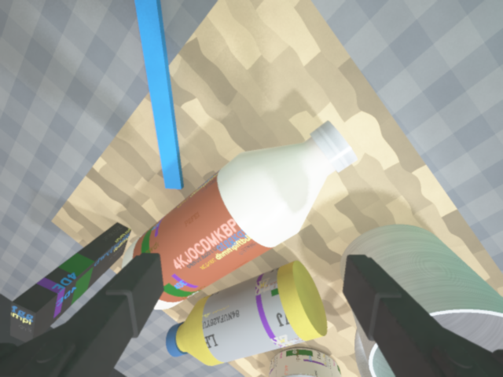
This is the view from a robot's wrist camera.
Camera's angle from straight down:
24°
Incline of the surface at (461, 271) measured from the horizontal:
90°
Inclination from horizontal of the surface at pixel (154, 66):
0°
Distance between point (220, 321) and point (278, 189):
13.8 cm
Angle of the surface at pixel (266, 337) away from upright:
81°
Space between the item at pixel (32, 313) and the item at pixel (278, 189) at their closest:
2.6 cm
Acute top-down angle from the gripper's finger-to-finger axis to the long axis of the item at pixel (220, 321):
34°
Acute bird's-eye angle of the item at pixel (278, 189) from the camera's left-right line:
41°
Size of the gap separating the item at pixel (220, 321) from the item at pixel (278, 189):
2.2 cm
